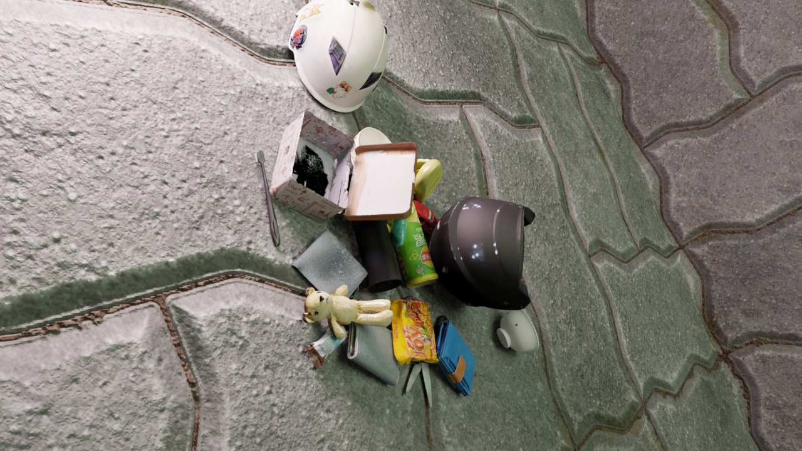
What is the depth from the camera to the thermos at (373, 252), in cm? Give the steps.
Opposite edges: (368, 220), (386, 290)
Real size parallel to the image plane ≈ 14.4 cm
Size in pixels = √((386 − 368)² + (290 − 220)²) = 72 px
Focal length ≈ 570 px
Distance = focal length × real size ÷ size in pixels = 570 × 14.4 ÷ 72 = 114.0 cm
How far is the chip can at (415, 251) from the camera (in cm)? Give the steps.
Opposite edges: (412, 207), (434, 281)
Real size parallel to the image plane ≈ 16.5 cm
Size in pixels = √((434 − 412)² + (281 − 207)²) = 77 px
Distance = focal length × real size ÷ size in pixels = 570 × 16.5 ÷ 77 = 122.1 cm
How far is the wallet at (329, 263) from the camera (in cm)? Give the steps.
Opposite edges: (308, 246), (354, 292)
Real size parallel to the image plane ≈ 11.9 cm
Size in pixels = √((354 − 308)² + (292 − 246)²) = 65 px
Distance = focal length × real size ÷ size in pixels = 570 × 11.9 ÷ 65 = 104.4 cm
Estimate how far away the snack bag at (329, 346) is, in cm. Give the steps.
Opposite edges: (347, 331), (314, 367)
Real size parallel to the image plane ≈ 8.5 cm
Size in pixels = √((347 − 314)² + (367 − 331)²) = 49 px
Distance = focal length × real size ÷ size in pixels = 570 × 8.5 ÷ 49 = 98.9 cm
